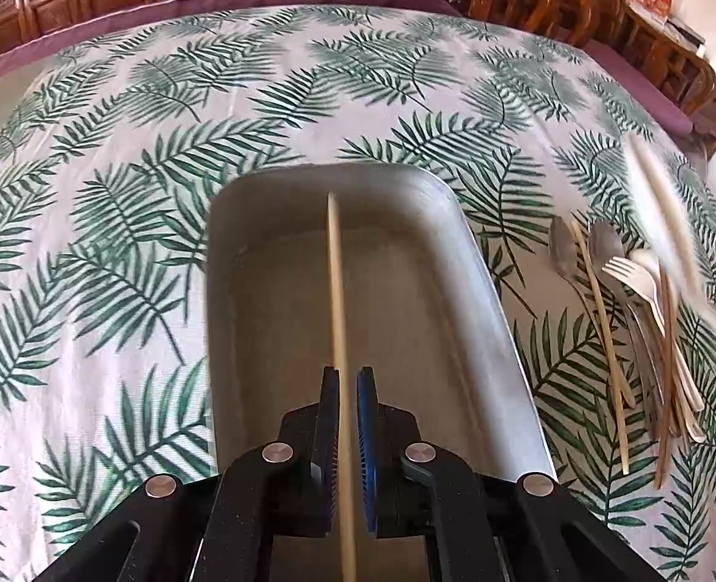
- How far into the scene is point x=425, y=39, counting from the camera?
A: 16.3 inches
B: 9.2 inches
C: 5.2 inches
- A
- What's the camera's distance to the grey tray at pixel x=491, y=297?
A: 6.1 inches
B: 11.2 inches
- A
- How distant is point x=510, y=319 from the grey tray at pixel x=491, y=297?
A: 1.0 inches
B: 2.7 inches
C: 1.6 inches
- B
